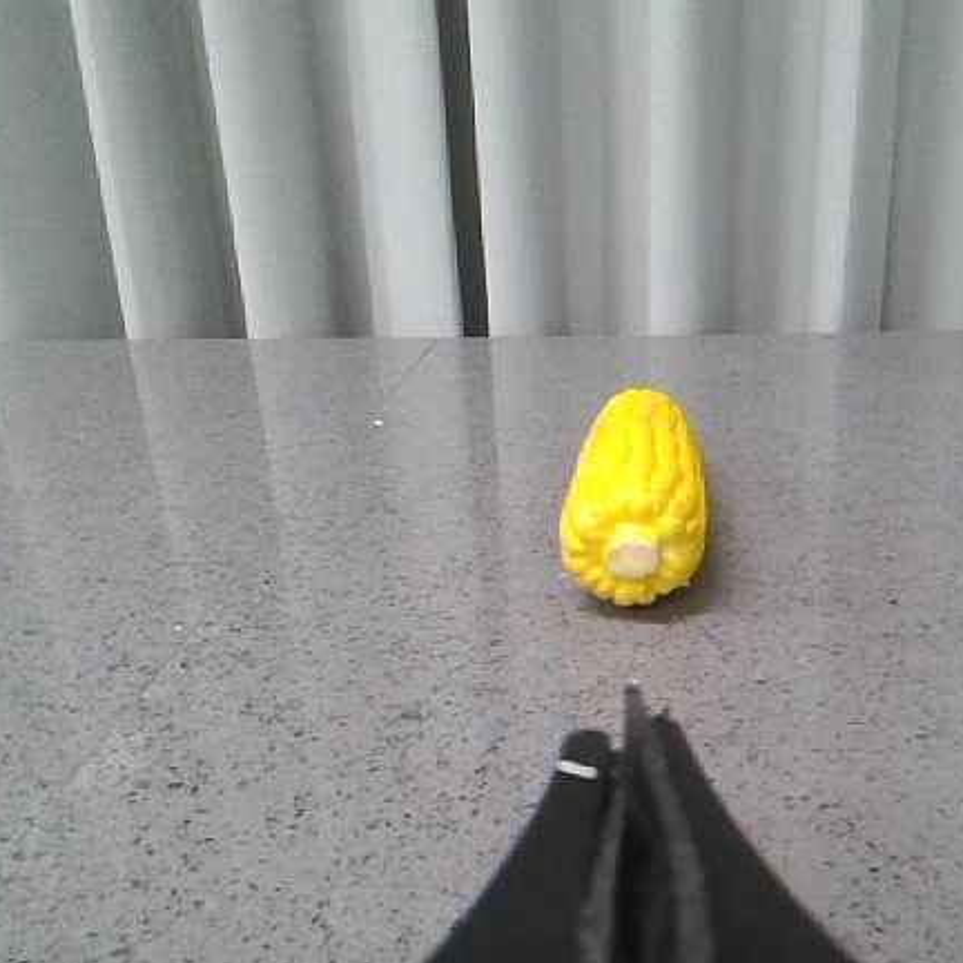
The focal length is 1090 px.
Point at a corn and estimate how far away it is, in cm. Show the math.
Location: (636, 498)
Opposite edges: (565, 498), (709, 498)
Apparent size = 709 - 565 = 144 px
Actual size ≈ 5.0 cm
Distance from the camera = focal length * actual size / apparent size = 1090 * 5.0 / 144 = 37.8 cm
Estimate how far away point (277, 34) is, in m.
0.728
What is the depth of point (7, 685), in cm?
33.7
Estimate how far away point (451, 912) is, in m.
0.242
